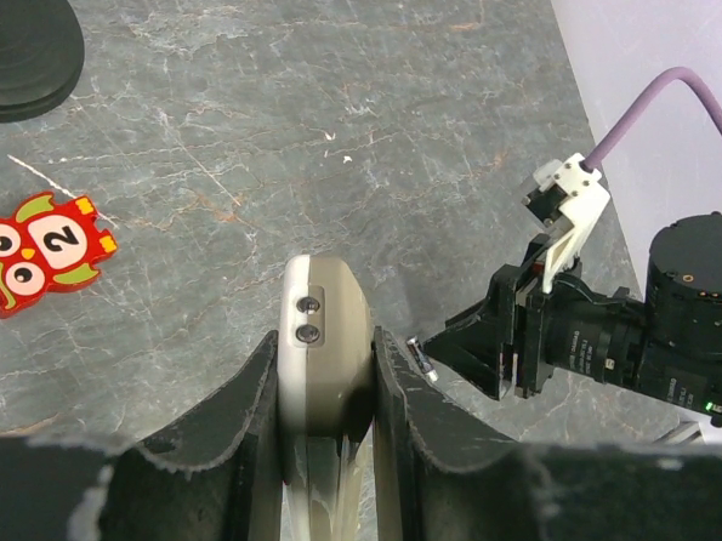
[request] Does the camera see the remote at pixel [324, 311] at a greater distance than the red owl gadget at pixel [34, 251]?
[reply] No
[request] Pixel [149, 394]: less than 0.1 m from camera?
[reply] No
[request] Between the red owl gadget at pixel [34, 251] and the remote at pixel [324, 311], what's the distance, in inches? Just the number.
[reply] 8.8
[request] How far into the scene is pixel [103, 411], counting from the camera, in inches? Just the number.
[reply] 11.2
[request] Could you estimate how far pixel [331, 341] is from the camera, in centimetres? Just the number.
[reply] 11.3
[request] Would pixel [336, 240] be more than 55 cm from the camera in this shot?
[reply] No
